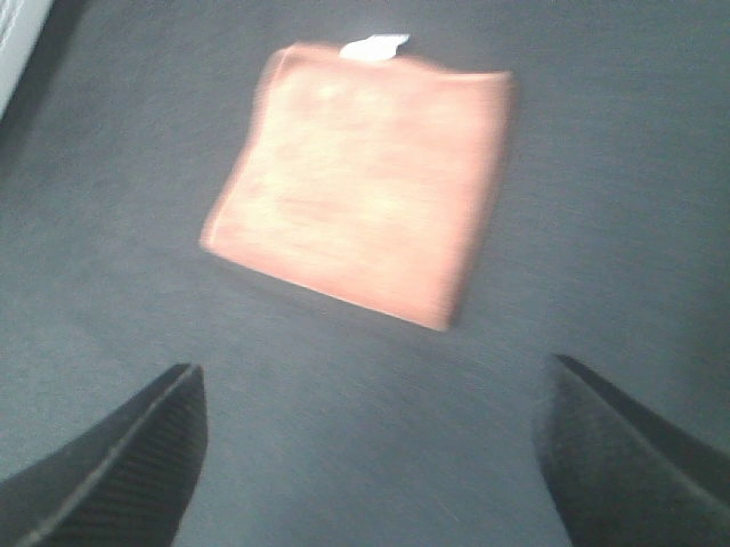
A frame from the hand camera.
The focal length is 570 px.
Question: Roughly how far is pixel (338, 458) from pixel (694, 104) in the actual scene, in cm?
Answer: 30.4

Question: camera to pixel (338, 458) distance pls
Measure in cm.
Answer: 35.3

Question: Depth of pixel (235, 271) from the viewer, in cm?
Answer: 39.9

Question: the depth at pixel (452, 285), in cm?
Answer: 35.3

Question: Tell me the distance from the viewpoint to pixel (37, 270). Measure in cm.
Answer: 44.5

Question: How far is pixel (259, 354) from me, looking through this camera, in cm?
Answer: 38.1

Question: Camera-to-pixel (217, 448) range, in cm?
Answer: 37.5

